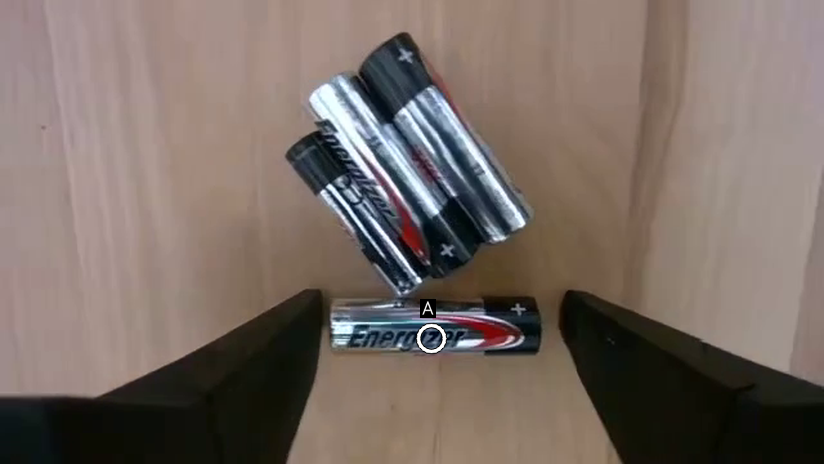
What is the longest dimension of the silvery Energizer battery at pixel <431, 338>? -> Around 4.7 centimetres long.
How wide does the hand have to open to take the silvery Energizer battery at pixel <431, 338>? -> About 1.2 centimetres across.
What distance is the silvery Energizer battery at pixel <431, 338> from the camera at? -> Its depth is about 9.4 centimetres.
